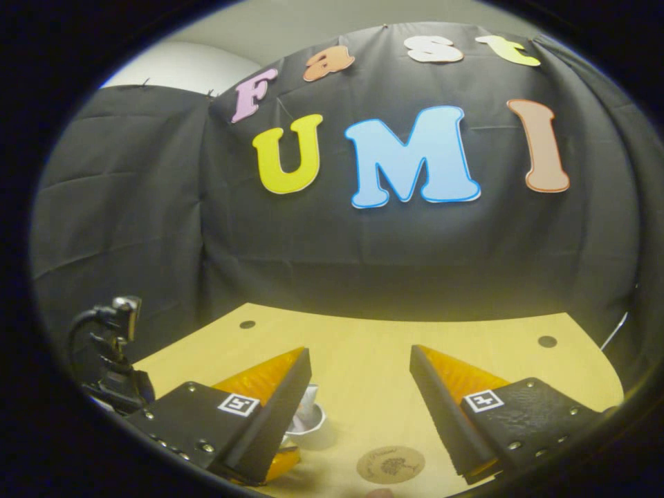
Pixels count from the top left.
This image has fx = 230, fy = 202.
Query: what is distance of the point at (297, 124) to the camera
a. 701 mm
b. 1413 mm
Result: a
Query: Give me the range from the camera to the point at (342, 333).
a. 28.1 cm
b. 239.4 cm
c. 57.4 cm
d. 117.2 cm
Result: c
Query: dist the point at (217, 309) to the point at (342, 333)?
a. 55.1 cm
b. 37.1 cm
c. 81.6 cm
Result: c
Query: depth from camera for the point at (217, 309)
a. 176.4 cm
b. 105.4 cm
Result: b
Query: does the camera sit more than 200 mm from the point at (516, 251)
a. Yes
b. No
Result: a
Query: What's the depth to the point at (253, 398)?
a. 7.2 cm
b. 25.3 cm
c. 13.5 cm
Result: a
